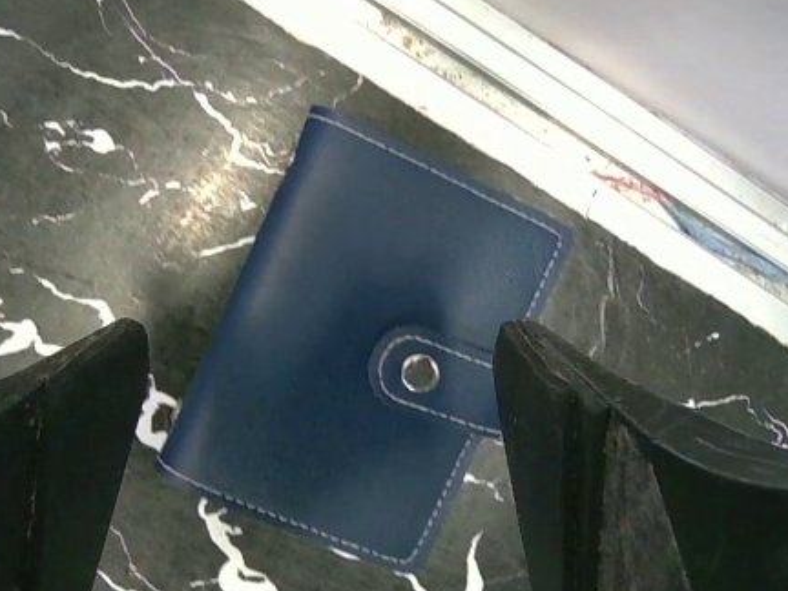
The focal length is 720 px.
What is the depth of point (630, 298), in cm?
21.2
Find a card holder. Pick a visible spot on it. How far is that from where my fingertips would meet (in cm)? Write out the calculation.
Where the fingertips would meet: at (319, 334), depth ≈ 14.9 cm
Card holder: at (367, 356), depth ≈ 18.5 cm
Forward = object depth - fingertip depth = 18.5 - 14.9 = 3.6 cm
Right of the fingertips ≈ 1.0 cm
Down from the fingertips ≈ 1.0 cm
Straight-line distance = sqrt(forward^2 + right^2 + down^2) = sqrt(3.6^2 + 1.0^2 + 1.0^2) = 3.9 cm
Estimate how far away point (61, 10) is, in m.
0.188
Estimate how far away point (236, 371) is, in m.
0.183
